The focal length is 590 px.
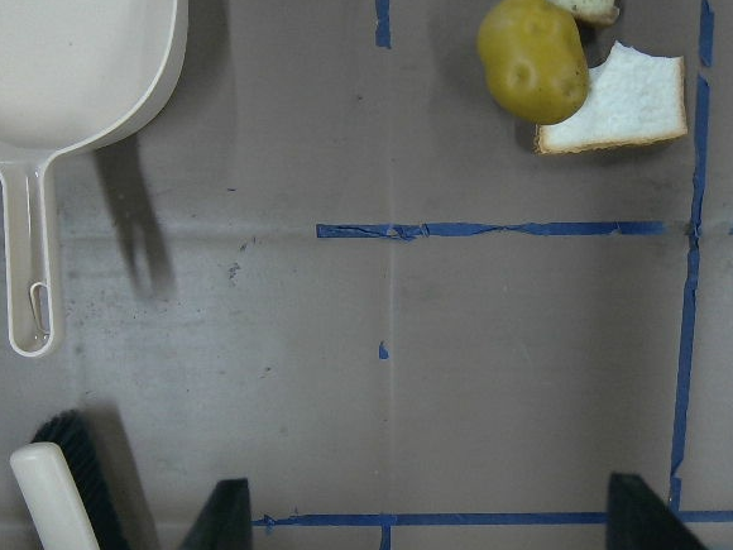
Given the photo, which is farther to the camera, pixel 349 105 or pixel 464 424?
pixel 464 424

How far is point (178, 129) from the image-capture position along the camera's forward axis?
1.458 ft

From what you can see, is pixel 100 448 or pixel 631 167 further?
pixel 100 448

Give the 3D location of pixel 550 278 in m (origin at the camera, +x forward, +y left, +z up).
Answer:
(0.451, -0.142, -0.003)

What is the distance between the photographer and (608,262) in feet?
1.470

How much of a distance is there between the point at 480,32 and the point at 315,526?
0.402 metres

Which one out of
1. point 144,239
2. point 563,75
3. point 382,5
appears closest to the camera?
point 563,75

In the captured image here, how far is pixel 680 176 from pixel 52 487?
0.517m

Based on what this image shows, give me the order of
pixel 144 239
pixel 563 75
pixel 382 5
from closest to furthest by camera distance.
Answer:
pixel 563 75 < pixel 382 5 < pixel 144 239

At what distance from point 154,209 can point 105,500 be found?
0.243 metres

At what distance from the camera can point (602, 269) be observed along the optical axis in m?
0.449

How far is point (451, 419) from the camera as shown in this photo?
46.9cm

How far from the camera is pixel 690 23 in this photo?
1.385 ft

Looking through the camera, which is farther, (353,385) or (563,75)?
(353,385)

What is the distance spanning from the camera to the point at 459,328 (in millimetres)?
459

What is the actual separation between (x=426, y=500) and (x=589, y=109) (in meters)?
0.328

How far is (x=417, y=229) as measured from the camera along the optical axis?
1.472ft

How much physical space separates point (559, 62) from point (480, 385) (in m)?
0.243

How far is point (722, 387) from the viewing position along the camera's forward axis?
0.459 metres

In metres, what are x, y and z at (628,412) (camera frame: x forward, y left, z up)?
(0.464, -0.210, -0.110)

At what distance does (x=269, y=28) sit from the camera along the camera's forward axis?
43.2cm

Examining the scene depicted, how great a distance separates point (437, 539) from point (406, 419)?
108 millimetres

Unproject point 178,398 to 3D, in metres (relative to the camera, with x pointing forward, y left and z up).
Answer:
(0.474, 0.150, -0.099)
